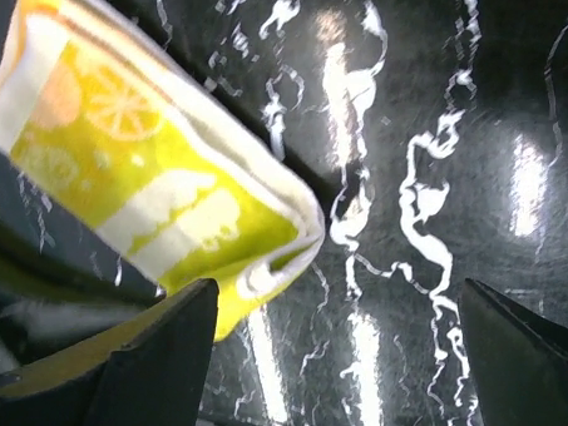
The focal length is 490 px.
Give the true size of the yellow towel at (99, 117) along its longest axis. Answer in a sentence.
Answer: It's about 19 centimetres long.
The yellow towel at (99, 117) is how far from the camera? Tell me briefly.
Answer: About 26 centimetres.
